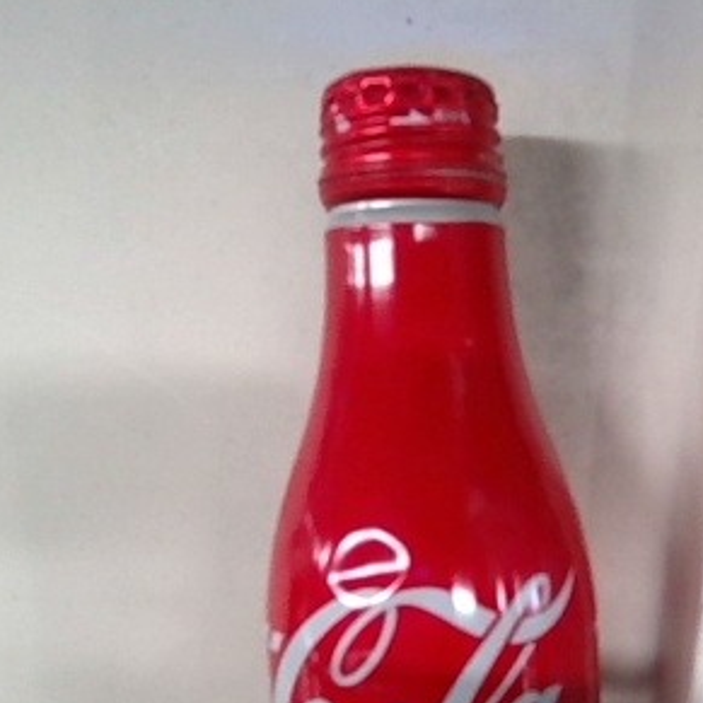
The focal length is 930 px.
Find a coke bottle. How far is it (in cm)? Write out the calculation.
Position in the image: (431, 648)
Endpoints: (273, 556), (585, 547)
Apparent size = sqrt((585 - 273)^2 + (556 - 547)^2) = 312 px
Physical size: about 4.8 cm
Distance = focal length * physical size / apparent size = 930 * 4.8 / 312 = 14.3 cm
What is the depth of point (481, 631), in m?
0.131
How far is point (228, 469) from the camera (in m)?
0.189
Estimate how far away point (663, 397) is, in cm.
17.5
